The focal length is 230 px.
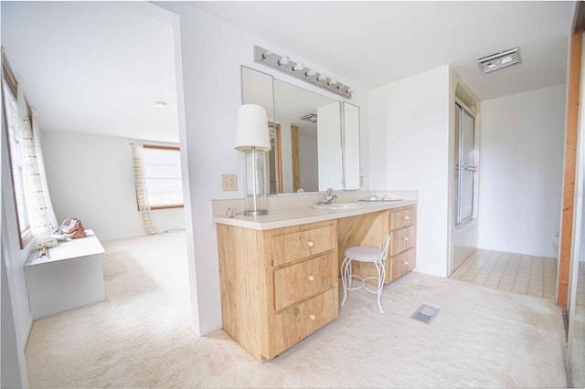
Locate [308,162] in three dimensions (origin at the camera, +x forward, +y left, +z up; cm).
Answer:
(223, -15, 30)

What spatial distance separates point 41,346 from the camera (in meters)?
1.52

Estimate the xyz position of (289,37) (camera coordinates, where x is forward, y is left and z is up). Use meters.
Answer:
(1.80, 0.02, 1.22)

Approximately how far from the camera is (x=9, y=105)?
2.06m

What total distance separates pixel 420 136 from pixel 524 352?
1933mm

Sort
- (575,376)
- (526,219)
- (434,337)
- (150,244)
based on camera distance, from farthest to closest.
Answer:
1. (150,244)
2. (526,219)
3. (434,337)
4. (575,376)

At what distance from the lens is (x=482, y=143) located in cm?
339

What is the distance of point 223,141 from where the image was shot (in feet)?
5.33

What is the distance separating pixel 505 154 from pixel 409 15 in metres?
2.80

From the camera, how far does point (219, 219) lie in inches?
59.6

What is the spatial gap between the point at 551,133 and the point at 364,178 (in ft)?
8.07

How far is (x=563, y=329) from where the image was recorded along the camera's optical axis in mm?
1542

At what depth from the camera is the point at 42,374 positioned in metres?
1.28

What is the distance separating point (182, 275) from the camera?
8.96 feet

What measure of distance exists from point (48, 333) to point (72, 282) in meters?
0.45

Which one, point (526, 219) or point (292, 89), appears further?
point (526, 219)

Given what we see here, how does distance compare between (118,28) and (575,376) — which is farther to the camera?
(118,28)

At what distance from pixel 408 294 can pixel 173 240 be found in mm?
4263

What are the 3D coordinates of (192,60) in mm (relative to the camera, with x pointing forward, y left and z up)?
(1485, 641, 857)

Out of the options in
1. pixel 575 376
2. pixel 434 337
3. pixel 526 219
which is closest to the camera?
pixel 575 376

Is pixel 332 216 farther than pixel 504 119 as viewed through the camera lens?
No

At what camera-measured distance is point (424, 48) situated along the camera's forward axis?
2006 millimetres

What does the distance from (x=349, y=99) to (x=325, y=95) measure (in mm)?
408
